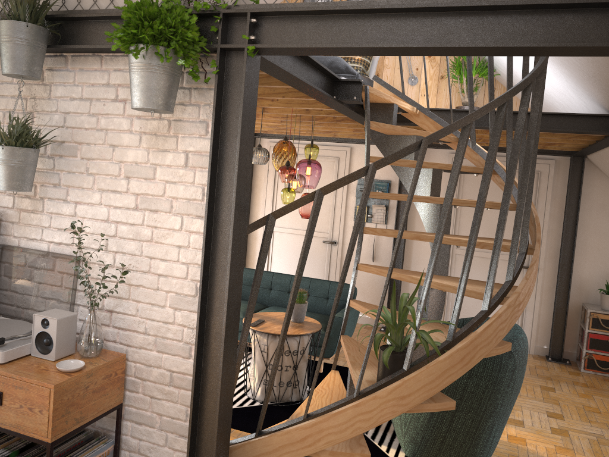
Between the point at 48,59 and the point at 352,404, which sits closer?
the point at 352,404

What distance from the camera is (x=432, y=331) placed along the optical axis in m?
2.54

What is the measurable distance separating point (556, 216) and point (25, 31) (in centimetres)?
572

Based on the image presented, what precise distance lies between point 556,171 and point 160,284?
5.23 m

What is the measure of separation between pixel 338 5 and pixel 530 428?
12.4 ft

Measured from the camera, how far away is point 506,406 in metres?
3.36

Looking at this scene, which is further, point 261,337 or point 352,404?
point 261,337

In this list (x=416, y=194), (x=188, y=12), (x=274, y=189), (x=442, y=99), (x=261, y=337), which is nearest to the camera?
(x=188, y=12)

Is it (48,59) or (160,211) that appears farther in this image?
(48,59)

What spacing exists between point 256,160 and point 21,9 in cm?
239

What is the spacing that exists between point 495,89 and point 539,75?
3741 mm

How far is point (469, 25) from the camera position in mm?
1894

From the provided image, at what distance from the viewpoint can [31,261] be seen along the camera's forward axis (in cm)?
265

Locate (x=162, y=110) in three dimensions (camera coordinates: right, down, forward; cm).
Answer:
(-58, -39, 215)

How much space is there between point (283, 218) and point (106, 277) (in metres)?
4.99

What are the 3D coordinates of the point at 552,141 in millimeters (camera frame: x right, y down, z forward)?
(2332, -610, 4961)

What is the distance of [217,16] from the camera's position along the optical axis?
2.18 m

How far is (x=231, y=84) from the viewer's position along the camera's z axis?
7.28ft

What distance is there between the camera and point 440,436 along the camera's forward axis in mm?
3384

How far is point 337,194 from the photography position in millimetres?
7001

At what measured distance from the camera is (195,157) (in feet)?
7.65

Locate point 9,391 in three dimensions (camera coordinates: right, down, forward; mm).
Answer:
(-1187, 746, 2119)

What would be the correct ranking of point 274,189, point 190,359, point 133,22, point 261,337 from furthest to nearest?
point 274,189 > point 261,337 > point 190,359 > point 133,22
